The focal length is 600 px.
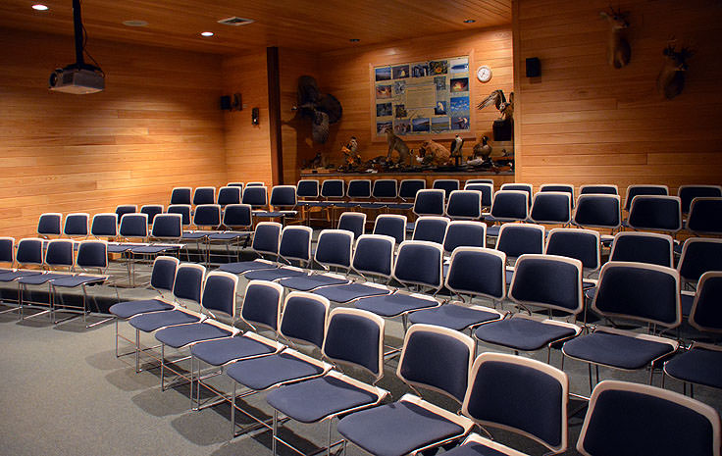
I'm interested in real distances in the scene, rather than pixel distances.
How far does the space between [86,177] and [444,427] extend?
332 inches

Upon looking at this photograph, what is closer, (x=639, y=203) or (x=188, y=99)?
(x=639, y=203)

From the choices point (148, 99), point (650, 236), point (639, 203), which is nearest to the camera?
point (650, 236)

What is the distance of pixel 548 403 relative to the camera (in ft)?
8.26

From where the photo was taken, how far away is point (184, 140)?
439 inches

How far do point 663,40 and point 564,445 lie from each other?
644cm

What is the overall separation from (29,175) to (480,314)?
24.4 feet

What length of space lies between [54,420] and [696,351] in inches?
161

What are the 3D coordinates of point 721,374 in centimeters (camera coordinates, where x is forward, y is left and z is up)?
(306, -184, -75)

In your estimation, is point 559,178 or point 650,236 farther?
point 559,178

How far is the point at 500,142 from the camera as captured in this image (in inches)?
397

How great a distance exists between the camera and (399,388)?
13.7 feet

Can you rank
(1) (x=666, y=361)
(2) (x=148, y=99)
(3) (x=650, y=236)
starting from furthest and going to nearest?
1. (2) (x=148, y=99)
2. (3) (x=650, y=236)
3. (1) (x=666, y=361)

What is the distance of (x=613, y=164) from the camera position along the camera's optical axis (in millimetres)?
7715

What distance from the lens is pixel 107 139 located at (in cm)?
986

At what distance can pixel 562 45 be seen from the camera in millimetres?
7898

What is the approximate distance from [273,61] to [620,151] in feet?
20.5

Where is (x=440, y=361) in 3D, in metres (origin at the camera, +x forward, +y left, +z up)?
(3.04, -0.41, -0.68)

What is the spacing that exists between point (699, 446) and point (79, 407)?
387cm

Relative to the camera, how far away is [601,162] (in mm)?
7789

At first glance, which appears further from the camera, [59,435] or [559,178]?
[559,178]

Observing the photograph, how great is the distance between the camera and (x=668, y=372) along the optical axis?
10.3 ft

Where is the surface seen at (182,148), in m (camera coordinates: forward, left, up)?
(11.11, 3.31, 1.48)
